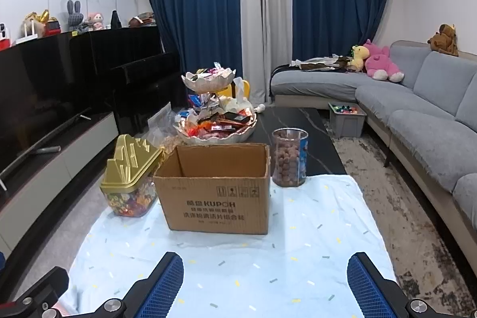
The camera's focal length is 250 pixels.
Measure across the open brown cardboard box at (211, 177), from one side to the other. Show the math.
Actual size ≈ 20.6 cm
Opposite edges: (209, 232), (213, 145)
Size in pixels = √((213 - 209)² + (232 - 145)²) = 87 px
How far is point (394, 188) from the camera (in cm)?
132.2
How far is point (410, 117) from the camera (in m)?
1.160
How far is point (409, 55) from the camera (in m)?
1.931
